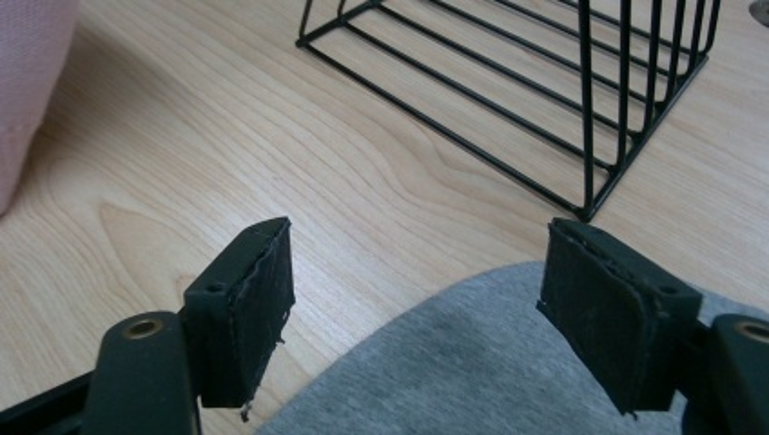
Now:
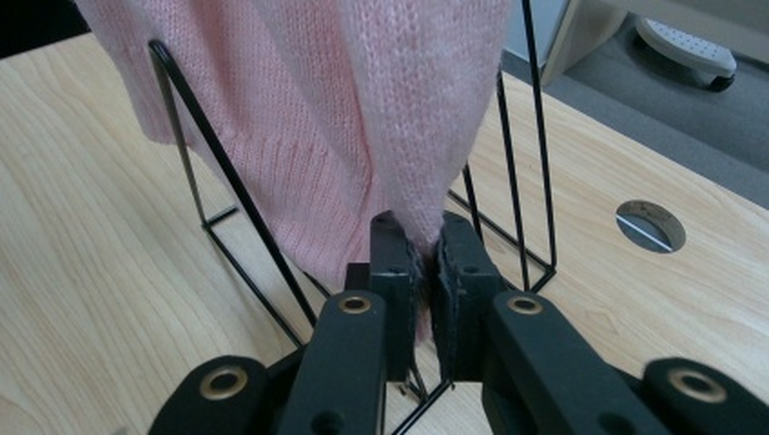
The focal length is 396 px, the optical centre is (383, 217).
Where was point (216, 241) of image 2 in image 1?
[319, 55]
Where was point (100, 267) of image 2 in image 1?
[189, 87]
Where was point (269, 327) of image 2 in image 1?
[409, 125]
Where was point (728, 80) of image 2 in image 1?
out of view
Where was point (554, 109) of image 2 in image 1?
out of view
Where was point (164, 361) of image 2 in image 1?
[298, 163]
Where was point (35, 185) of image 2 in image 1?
[81, 21]
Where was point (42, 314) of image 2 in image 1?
[136, 132]
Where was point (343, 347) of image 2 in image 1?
on the gripper
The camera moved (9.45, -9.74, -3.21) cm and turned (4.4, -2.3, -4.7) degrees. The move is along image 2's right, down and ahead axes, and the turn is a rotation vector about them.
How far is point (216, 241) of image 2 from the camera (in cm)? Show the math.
Same point in image 1: (319, 55)
Lens distortion: small
Without the rotation = (319, 55) rotated by (-4.4, 2.3, 4.7) degrees = (349, 86)
Disparity in y = 86 - 241 = -155 px
Pixels from centre = 86 - 217 = -131 px
Depth = (focal length * move down - pixels from centre * move ahead) / disparity = (396 * (-9.74) - (-131) * (-3.21)) / (-155) = (-3857.04 - 420.51) / (-155) = -4277.55 / (-155) = 27.6 cm
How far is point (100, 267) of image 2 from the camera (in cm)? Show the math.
Same point in image 1: (189, 87)
Lens distortion: small
Without the rotation = (189, 87) rotated by (-4.4, 2.3, 4.7) degrees = (222, 108)
Disparity in y = 108 - 267 = -159 px
Pixels from centre = 108 - 217 = -109 px
Depth = (focal length * move down - pixels from centre * move ahead) / disparity = (396 * (-9.74) - (-109) * (-3.21)) / (-159) = (-3857.04 - 349.89) / (-159) = -4206.93 / (-159) = 26.5 cm
